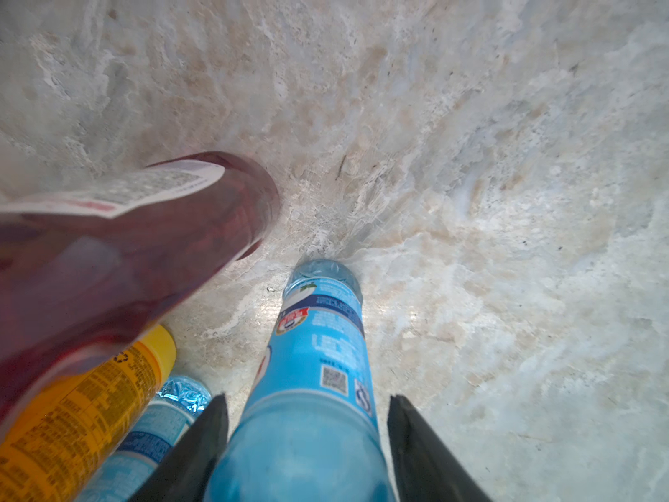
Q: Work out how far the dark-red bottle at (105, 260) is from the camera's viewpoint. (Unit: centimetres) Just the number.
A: 5.4
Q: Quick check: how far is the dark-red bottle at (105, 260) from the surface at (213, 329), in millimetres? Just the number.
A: 159
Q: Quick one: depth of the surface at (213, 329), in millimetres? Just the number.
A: 198
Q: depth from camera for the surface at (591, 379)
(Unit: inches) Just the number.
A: 7.9
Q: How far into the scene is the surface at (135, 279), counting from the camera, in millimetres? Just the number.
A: 59
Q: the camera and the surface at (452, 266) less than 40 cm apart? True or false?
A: True.
